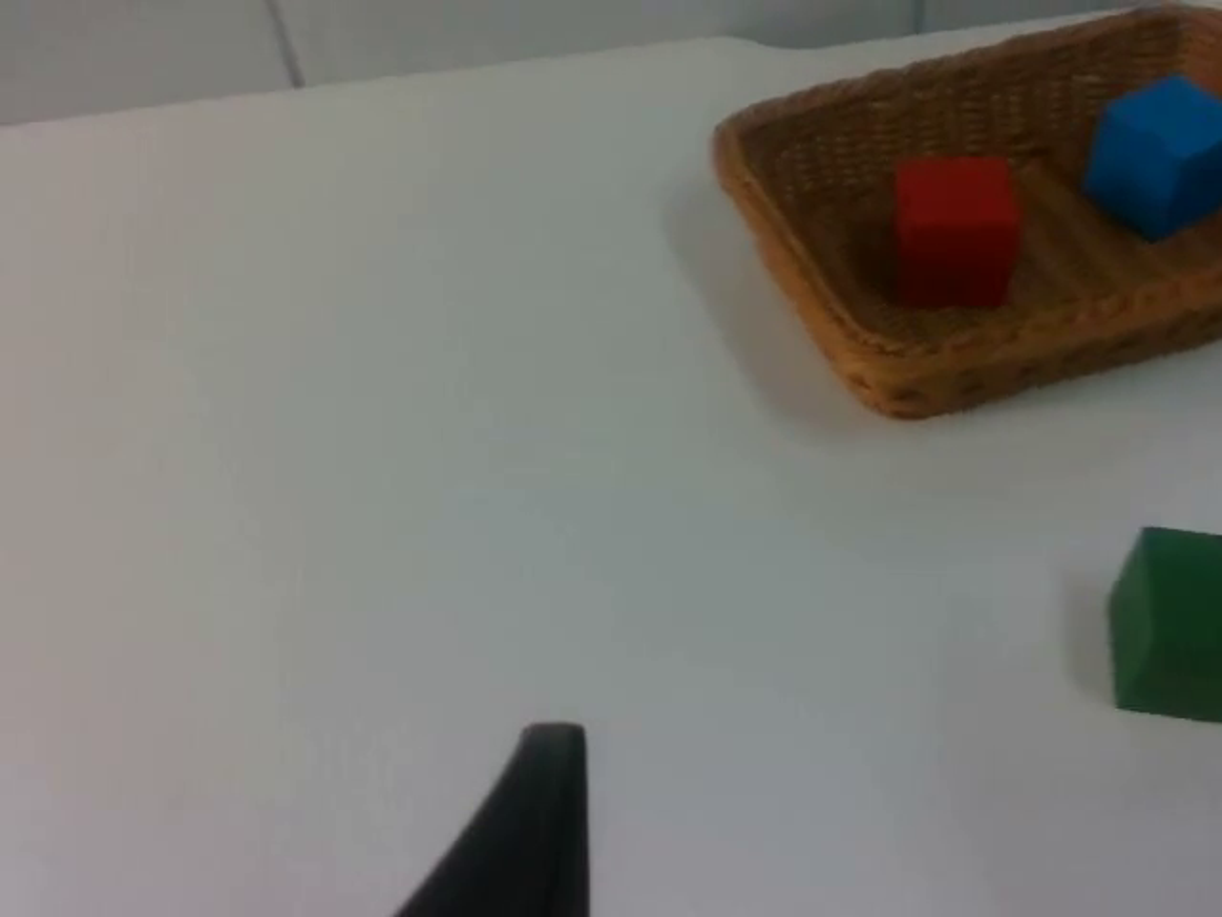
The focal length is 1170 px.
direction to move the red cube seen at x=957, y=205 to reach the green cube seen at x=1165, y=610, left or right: right
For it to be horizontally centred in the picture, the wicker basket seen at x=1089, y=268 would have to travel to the left.
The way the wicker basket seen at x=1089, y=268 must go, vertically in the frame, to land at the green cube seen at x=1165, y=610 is down.
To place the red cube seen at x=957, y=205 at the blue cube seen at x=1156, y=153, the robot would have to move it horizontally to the right in the image.
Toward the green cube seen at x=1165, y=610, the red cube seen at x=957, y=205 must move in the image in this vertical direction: down.
